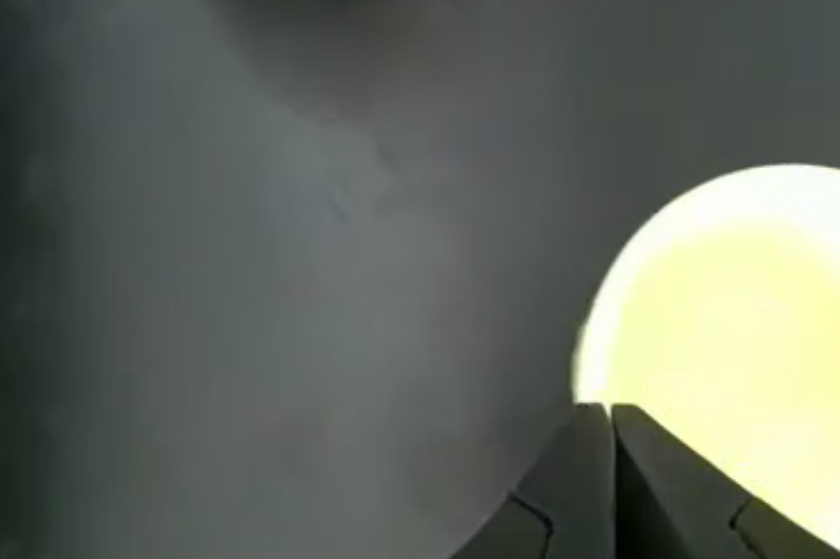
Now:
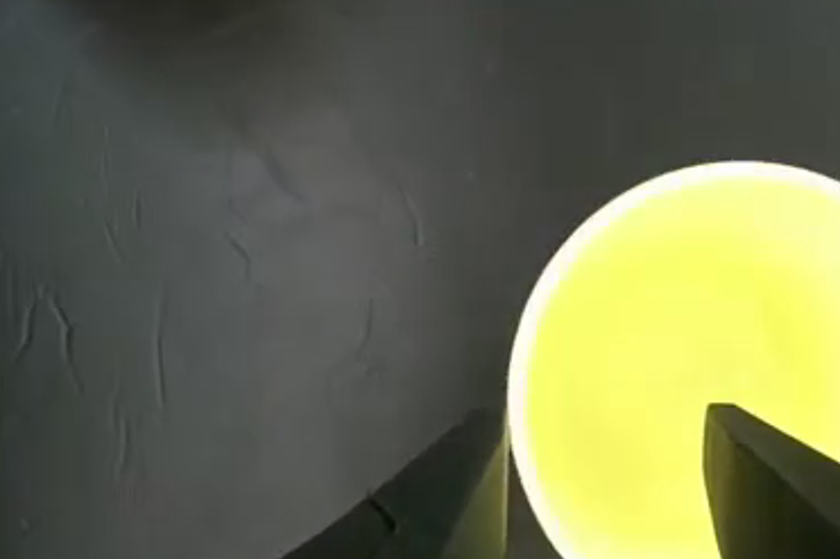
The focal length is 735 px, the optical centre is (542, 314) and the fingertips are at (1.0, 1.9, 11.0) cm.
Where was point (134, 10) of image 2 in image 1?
out of view
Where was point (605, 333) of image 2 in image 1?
[666, 329]
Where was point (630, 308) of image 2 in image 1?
[692, 304]
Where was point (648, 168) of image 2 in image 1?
[720, 168]
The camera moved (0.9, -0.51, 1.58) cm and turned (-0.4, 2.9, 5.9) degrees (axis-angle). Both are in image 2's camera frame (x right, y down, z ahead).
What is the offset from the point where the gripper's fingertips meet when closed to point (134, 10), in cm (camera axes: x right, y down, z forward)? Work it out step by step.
In image 1: out of view, so can't triangulate
Depth by eye ≈ 22.5 cm
Right of the camera ≈ -12.7 cm
Down from the camera ≈ -9.5 cm
Offset = (right, down, depth) − fingertips = (-12.7, -9.5, 22.5) − (1.0, 1.9, 11.0) = (-13.7, -11.4, 11.5) cm
Would the fingertips close on that exact spot? no
